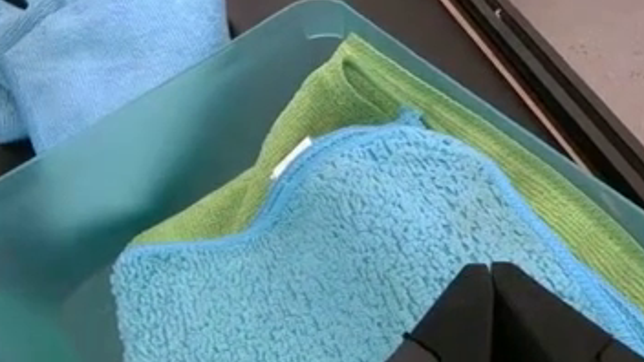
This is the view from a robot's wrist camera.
Say whether the spot at (626, 92) is located less than 50 centimetres from the camera that shot this. Yes or no?
No.
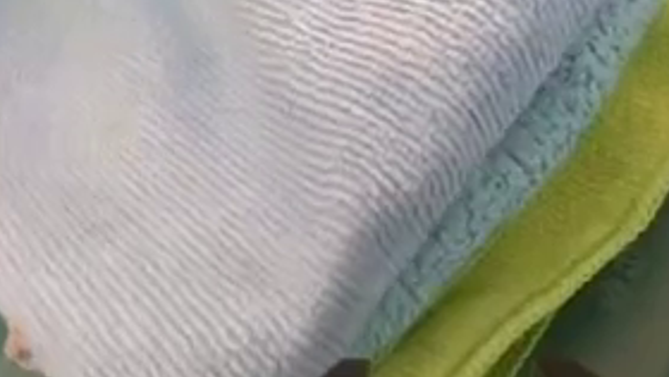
Say whether the spot at (667, 254) is located less than 7 centimetres from the camera that shot this. Yes or no?
No.
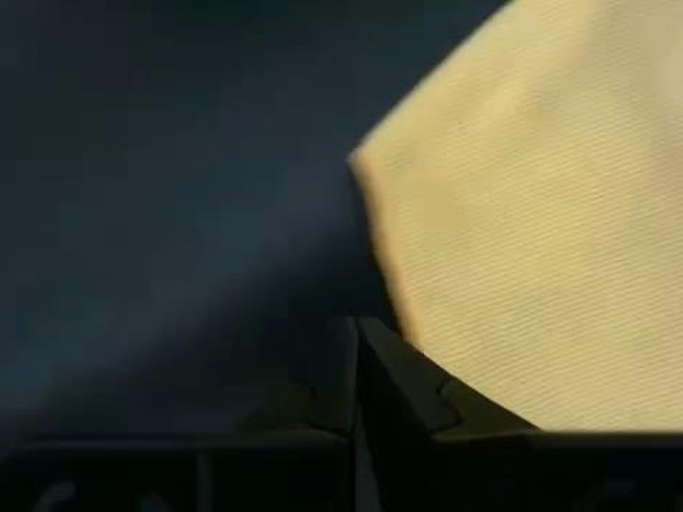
Say whether the spot at (400, 138) is located less than 8.5 centimetres from the camera that shot this. Yes or no?
No.
